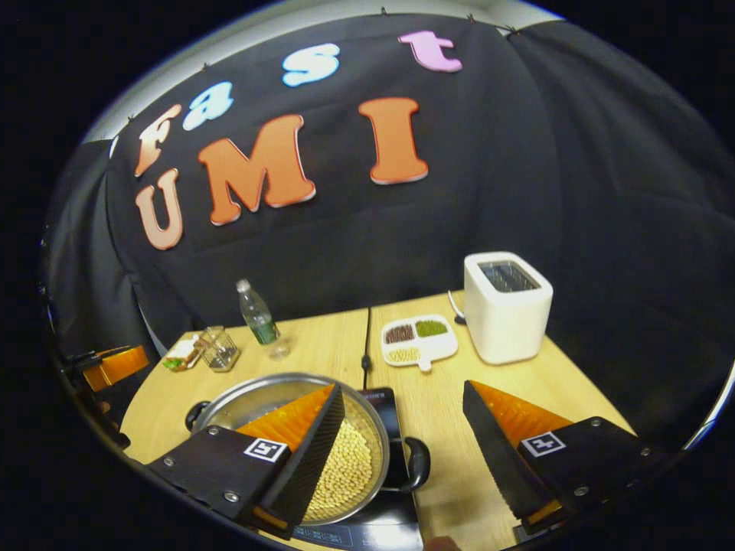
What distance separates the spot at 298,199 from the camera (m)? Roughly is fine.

Around 0.67 m.

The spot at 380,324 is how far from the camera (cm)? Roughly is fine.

Around 62 cm.

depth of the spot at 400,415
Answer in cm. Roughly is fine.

Around 34 cm.

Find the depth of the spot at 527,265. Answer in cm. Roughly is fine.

Around 41 cm.

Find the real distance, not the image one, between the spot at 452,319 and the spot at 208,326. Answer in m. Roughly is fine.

Around 0.91 m.

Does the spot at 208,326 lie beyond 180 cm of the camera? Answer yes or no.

No.

